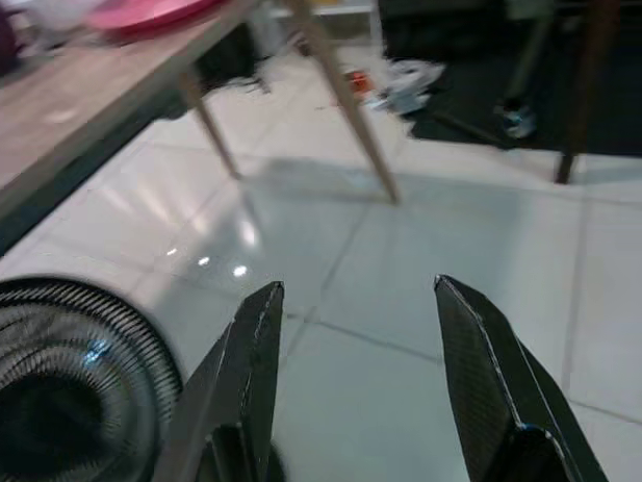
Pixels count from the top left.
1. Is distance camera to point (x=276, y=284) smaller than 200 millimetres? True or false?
true
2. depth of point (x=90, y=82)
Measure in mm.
438
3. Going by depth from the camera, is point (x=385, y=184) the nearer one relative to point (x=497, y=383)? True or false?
false
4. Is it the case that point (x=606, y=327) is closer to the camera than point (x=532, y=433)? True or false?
false
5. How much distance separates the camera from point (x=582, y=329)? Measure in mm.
834
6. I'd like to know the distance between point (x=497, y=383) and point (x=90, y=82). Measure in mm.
491
